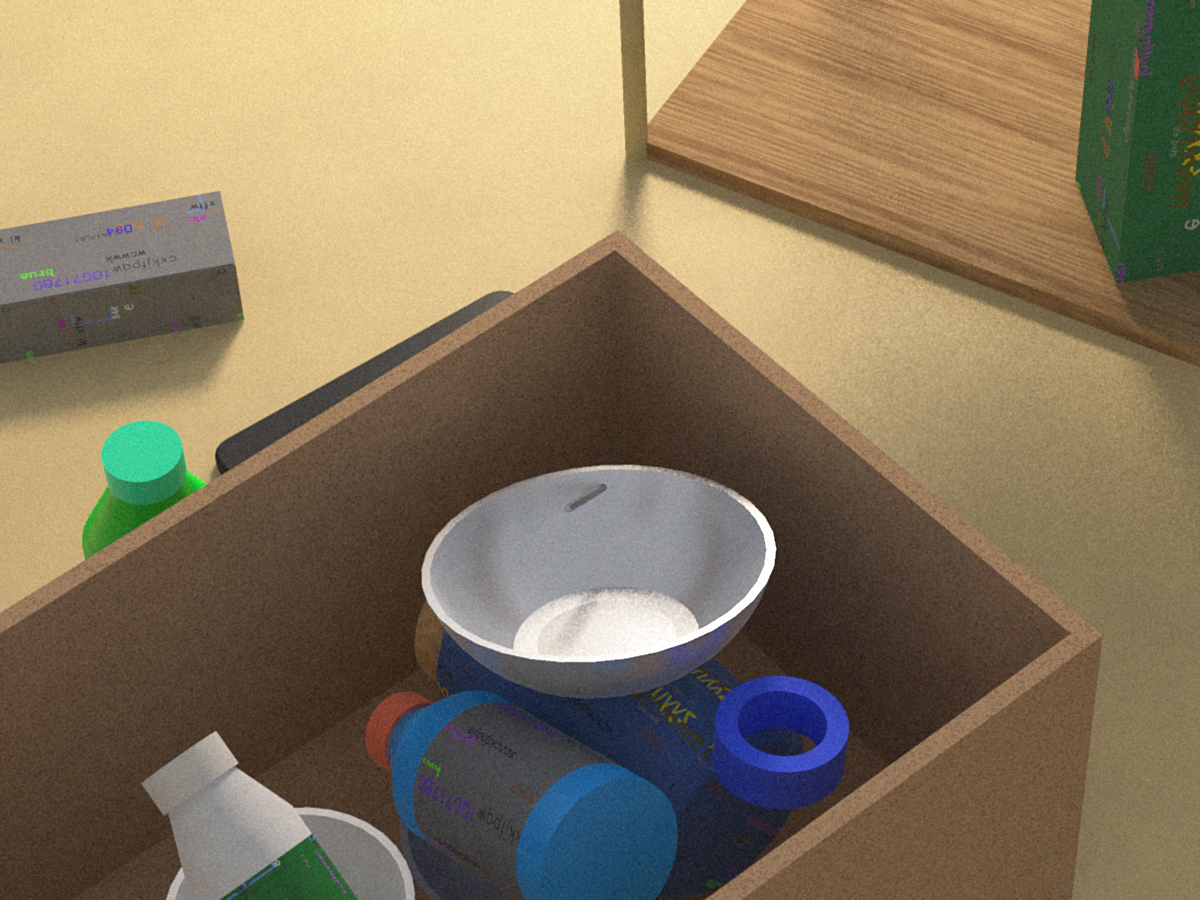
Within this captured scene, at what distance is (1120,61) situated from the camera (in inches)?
58.15

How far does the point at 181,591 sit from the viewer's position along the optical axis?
129.4 cm

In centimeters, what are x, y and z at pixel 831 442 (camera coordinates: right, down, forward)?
(8.4, -0.3, 128.9)

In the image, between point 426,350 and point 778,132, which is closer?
point 426,350

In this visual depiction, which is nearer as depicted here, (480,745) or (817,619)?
(480,745)

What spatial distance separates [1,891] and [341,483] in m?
0.200

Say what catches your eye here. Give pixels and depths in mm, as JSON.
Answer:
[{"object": "bowl", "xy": [600, 578], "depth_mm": 1324}]

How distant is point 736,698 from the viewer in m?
1.261

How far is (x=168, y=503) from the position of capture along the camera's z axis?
1.315m

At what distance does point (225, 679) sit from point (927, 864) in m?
0.284

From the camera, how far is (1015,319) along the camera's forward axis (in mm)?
1549

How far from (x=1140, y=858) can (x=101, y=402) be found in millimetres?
490

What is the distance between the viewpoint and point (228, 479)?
1.280 meters

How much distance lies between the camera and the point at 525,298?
52.51 inches

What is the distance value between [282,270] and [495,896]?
0.355 metres

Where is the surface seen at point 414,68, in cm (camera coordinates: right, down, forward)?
(-8.7, -17.9, 166.7)

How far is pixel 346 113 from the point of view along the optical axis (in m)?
1.648
